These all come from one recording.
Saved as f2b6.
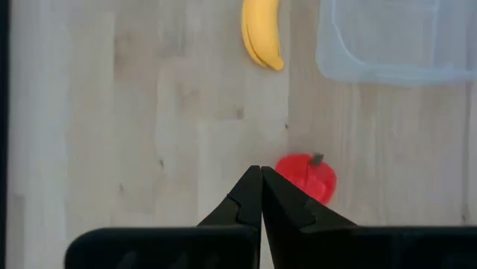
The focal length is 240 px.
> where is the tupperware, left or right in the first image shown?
right
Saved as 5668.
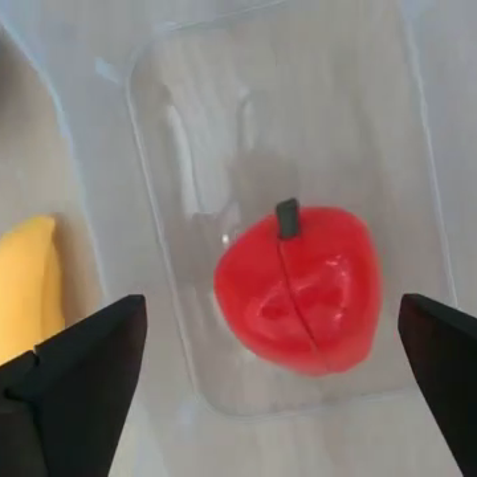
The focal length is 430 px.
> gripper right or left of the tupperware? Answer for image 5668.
right
